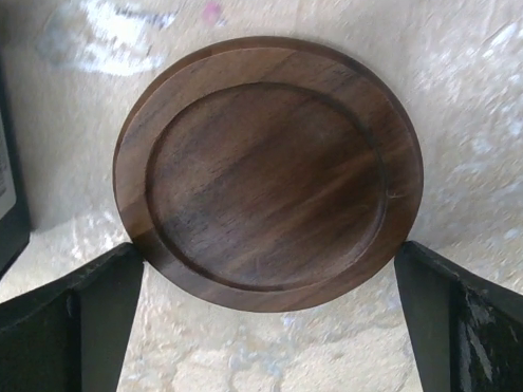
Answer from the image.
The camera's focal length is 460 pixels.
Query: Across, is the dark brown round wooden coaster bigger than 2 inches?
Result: Yep
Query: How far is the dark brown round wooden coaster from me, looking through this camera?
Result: 5.1 inches
